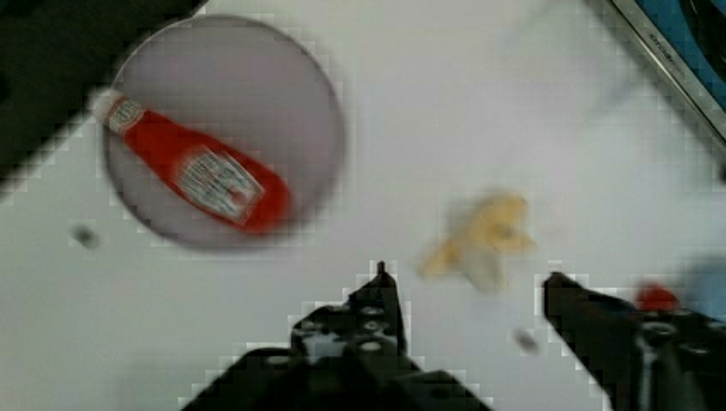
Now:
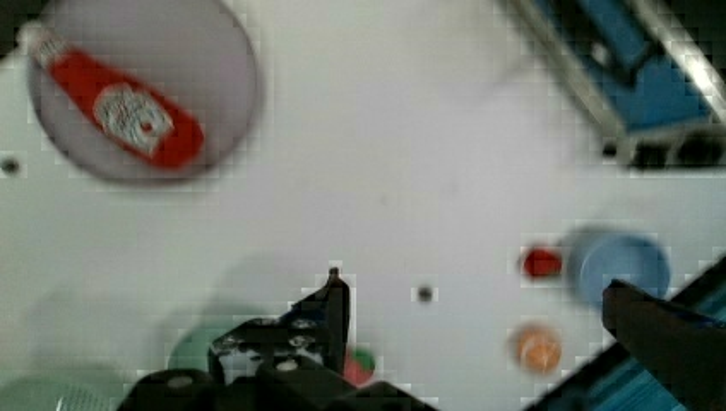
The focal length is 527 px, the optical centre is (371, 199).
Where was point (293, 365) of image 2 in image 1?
on the gripper
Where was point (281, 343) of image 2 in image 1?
on the gripper
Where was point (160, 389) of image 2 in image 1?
on the gripper
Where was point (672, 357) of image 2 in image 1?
on the gripper
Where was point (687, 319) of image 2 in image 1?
on the gripper
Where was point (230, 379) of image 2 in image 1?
on the gripper
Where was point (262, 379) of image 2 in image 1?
on the gripper
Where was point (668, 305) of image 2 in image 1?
on the gripper
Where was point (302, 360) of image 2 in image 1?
on the gripper
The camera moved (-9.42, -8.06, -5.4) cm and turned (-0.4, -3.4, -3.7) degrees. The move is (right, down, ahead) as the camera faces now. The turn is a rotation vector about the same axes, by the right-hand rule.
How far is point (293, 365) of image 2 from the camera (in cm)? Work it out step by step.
Match in image 1: it moves with the camera, so can't triangulate
Depth by eye ≈ 10.0 cm
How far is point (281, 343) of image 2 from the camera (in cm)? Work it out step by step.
Match in image 1: it moves with the camera, so can't triangulate
Depth by eye ≈ 11.5 cm
